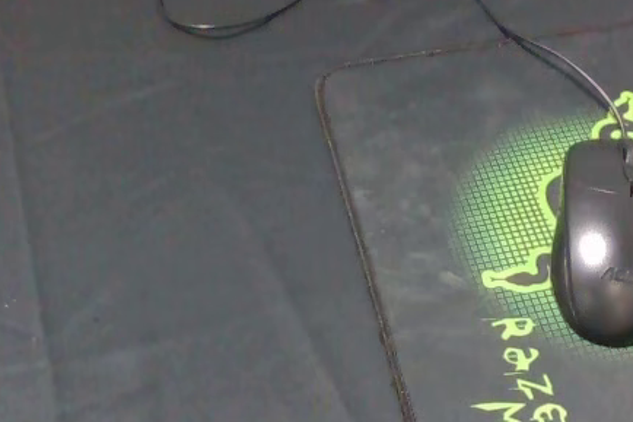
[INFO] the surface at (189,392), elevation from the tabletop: 0.0 cm
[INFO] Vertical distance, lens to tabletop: 34.6 cm
